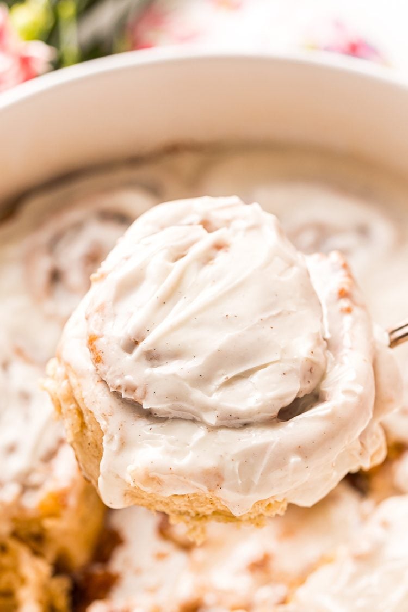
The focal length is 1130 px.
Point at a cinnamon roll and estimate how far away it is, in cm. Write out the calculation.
Location: (221, 368)
Opposite edges: (65, 332), (395, 405)
Span in pixels = √((395 - 65)² + (405 - 332)²) = 338 px
Physical span ≈ 9.0 cm
Depth = focal length · physical span / span in pixels = 1130 · 9.0 / 338 = 30.1 cm
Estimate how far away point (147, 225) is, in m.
0.322
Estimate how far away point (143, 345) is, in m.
0.295
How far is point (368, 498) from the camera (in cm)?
40.2
